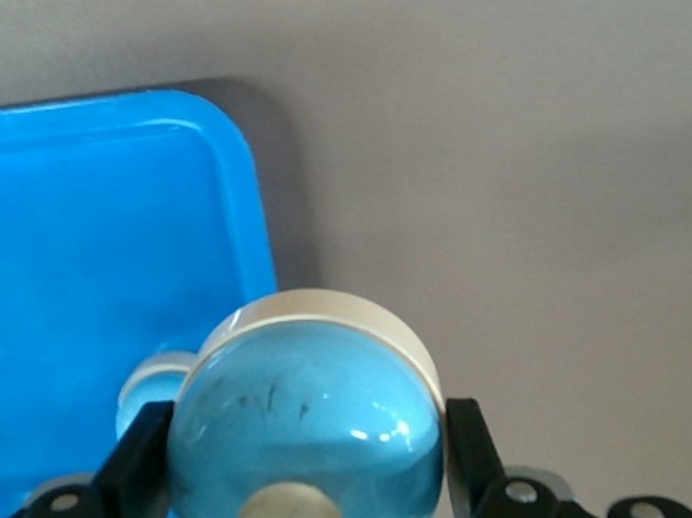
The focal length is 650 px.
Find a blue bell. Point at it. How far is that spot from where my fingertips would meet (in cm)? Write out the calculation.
Where the fingertips would meet: at (309, 426), depth ≈ 16.4 cm
Blue bell: at (307, 456), depth ≈ 11.9 cm
Ahead = object depth - fingertip depth = 11.9 - 16.4 = -4.5 cm
Right of the fingertips ≈ 0.3 cm
Down from the fingertips ≈ -1.1 cm
Total distance = sqrt(ahead^2 + right^2 + down^2) = sqrt((-4.5)^2 + 0.3^2 + (-1.1)^2) = 4.6 cm
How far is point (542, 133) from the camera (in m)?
0.30
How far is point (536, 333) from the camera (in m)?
0.33
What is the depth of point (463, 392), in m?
0.34
